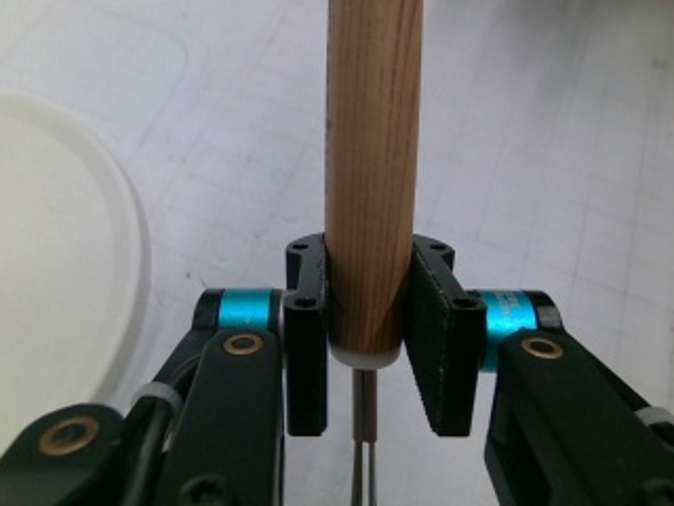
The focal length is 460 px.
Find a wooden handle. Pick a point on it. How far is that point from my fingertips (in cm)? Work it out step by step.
Where the fingertips would meet: pixel (361, 283), depth ≈ 11.4 cm
Wooden handle: pixel (373, 26), depth ≈ 7.9 cm
Ahead = object depth − fingertip depth = 7.9 − 11.4 = -3.5 cm
Right of the fingertips ≈ -0.1 cm
Down from the fingertips ≈ -4.7 cm
Distance = √(ahead² + right² + down²) = √((-3.5)² + (-0.1)² + (-4.7)²) = 5.9 cm
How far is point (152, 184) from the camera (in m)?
0.224
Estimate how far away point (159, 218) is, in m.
0.217
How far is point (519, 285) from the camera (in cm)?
21.0
